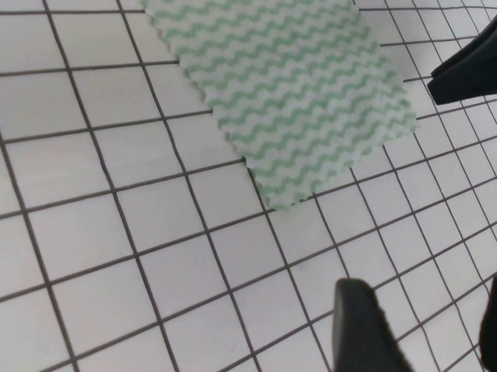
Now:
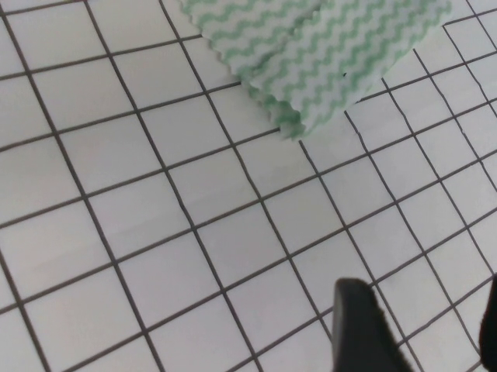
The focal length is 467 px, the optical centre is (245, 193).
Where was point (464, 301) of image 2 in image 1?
hidden
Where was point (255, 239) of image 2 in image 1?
[175, 210]
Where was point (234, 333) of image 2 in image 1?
[143, 297]
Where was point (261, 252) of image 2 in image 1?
[180, 223]
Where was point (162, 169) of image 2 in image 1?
[88, 129]
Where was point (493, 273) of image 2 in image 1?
[396, 273]
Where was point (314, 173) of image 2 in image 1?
[240, 157]
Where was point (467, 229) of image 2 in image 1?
[375, 230]
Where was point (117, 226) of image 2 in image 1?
[33, 177]
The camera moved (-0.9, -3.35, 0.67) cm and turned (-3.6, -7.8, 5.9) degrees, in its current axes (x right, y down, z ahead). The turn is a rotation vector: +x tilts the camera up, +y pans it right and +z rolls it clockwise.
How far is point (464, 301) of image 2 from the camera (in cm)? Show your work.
Same point in image 1: hidden, so can't triangulate
Depth by eye ≈ 32.3 cm
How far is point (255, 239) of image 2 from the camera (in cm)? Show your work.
Same point in image 1: (175, 210)
Lens distortion: small
Without the rotation = (175, 210) rotated by (3.6, 7.8, -5.9) degrees = (240, 184)
Parallax in y = 184 − 239 = -55 px
Pixels from centre = 184 − 193 = -9 px
Depth = (focal length × move down − pixels from centre × move ahead) / parallax = (467 × (-3.35) − (-9) × 0.67) / (-55) = (-1564.45 − (-6.03)) / (-55) = -1558.42 / (-55) = 28.3 cm
